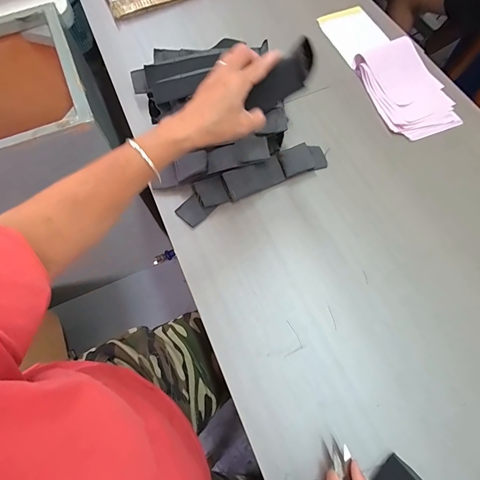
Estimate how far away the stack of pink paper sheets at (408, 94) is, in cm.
56.9
